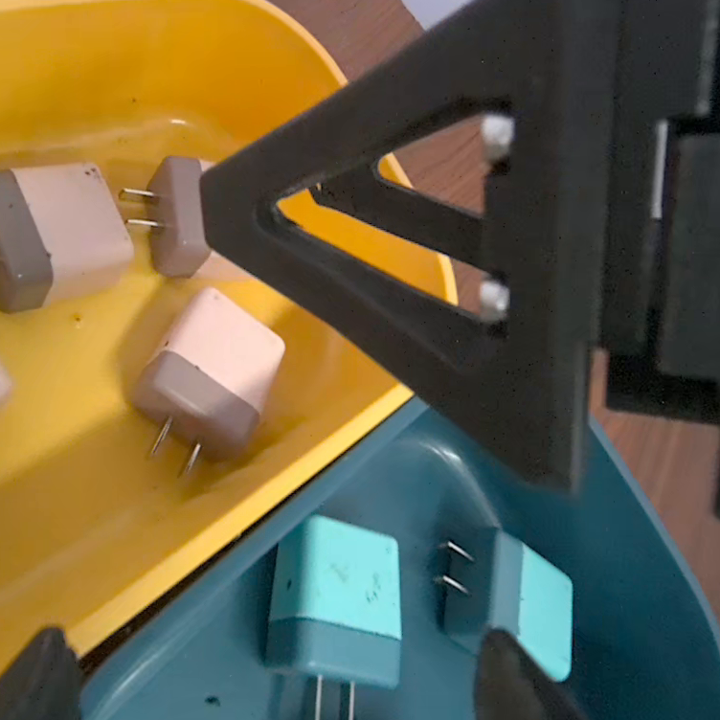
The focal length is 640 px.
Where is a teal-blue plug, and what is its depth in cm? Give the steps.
Position in the image: (334, 596)
Edges: (268, 623), (401, 633)
Apparent size = √((401 - 268)² + (633 - 623)²) = 133 px
Actual size ≈ 4.4 cm
Distance = focal length · actual size / apparent size = 640 · 4.4 / 133 = 21.2 cm
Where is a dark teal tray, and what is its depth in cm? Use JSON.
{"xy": [669, 605], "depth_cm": 24.9}
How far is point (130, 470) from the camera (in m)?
0.224
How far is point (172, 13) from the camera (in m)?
0.241
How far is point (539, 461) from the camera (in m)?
0.095
